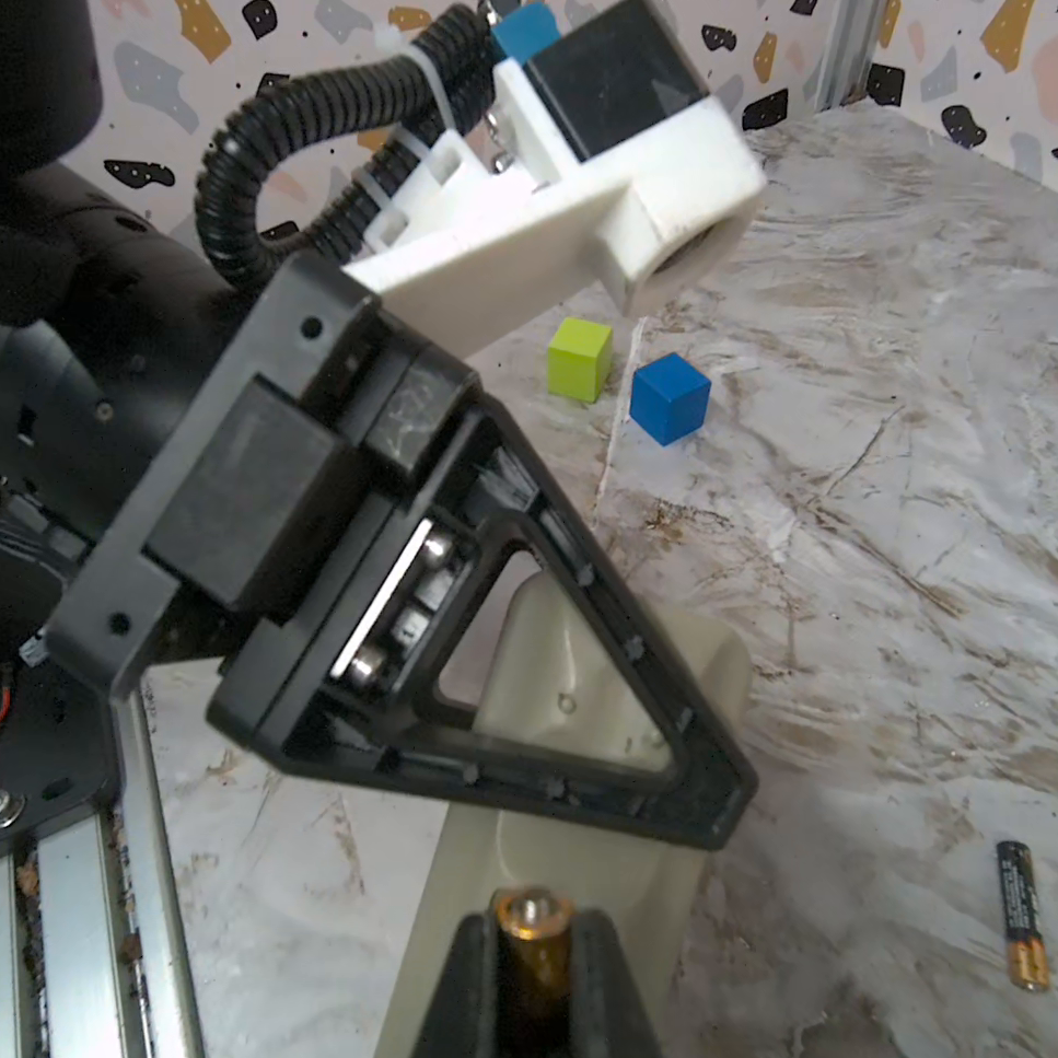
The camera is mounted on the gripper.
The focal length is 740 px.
[request] If a flash went off at the camera, which object would its light reach first, the green cube at (580,361) or the battery at (531,913)?
[reply] the battery
[request] If the photo were flipped upside down, which of the blue cube at (670,398) or the battery at (531,913) would end up nearer the top edge?
[reply] the battery
